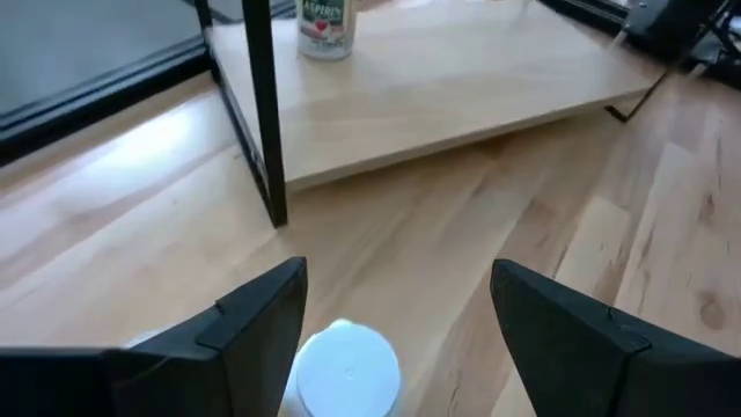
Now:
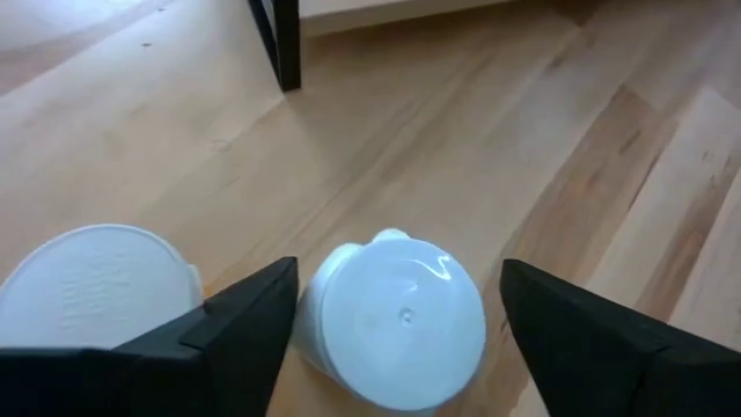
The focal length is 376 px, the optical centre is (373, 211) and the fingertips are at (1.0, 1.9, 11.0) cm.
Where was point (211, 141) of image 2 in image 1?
[223, 268]
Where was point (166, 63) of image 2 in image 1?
[189, 213]
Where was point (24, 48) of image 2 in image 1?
[92, 210]
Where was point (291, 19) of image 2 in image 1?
[278, 183]
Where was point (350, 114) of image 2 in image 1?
[325, 240]
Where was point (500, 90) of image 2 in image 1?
[437, 213]
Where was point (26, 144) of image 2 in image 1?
[87, 280]
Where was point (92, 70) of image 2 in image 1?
[137, 222]
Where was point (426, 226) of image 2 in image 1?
[383, 322]
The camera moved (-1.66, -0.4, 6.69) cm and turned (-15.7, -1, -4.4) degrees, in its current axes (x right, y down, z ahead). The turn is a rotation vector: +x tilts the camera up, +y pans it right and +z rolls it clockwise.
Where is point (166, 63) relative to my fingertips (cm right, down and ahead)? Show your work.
Same point in image 1: (189, 213)
Lens distortion: small, but the shift is too small to rely on once the turn is undone
Depth by eye ≈ 19.4 cm
Right of the camera ≈ -10.8 cm
Down from the camera ≈ -7.8 cm
Offset = (right, down, depth) - fingertips = (-10.8, -7.8, 19.4) - (1.0, 1.9, 11.0) = (-11.8, -9.7, 8.4) cm
Is that point where the fingertips would close? no
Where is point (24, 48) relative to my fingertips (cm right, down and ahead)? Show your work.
Same point in image 1: (92, 210)
Lens distortion: small
Without the rotation = (92, 210) rotated by (15.7, 1, 4.4) degrees = (94, 82)
Parallax in x = 94 - 24 = 70 px
Pixels from centre = 94 - 373 = -279 px
Depth = (focal length · move right - pixels from centre · move ahead) / parallax = (376 · (-1.66) - (-279) · 6.69) / 70 = (-624.16 - (-1866.51)) / 70 = 1242.35 / 70 = 17.7 cm
Right of the camera ≈ -16.6 cm
Down from the camera ≈ -7.8 cm
Offset = (right, down, depth) - fingertips = (-16.6, -7.8, 17.7) - (1.0, 1.9, 11.0) = (-17.6, -9.7, 6.7) cm
Is that point where the fingertips would close? no
